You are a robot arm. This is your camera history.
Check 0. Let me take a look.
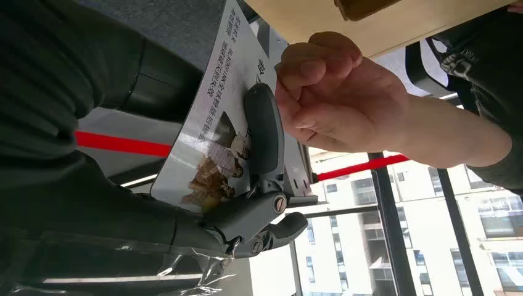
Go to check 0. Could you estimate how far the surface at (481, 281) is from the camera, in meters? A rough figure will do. 2.8
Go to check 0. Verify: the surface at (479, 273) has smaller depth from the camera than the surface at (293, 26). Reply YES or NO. NO
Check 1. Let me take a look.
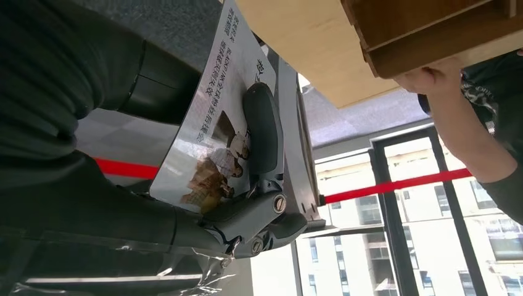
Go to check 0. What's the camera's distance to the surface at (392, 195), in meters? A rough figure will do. 3.2
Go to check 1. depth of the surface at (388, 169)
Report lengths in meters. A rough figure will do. 3.5
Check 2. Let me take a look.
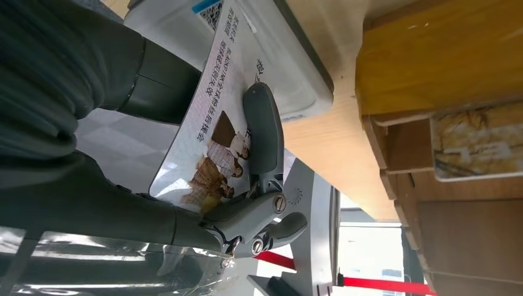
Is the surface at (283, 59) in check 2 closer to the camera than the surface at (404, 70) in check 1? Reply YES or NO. YES
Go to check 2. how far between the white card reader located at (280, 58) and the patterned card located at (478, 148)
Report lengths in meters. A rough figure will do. 0.1
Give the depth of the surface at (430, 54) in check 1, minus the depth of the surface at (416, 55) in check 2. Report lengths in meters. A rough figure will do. 0.1
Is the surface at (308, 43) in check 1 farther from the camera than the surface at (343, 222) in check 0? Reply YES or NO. NO
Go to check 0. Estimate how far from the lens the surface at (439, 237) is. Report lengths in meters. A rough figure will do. 3.0
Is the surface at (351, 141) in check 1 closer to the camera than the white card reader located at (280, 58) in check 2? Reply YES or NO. NO
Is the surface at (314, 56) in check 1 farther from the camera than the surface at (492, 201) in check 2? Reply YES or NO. YES
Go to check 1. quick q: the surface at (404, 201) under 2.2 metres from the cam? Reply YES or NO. NO
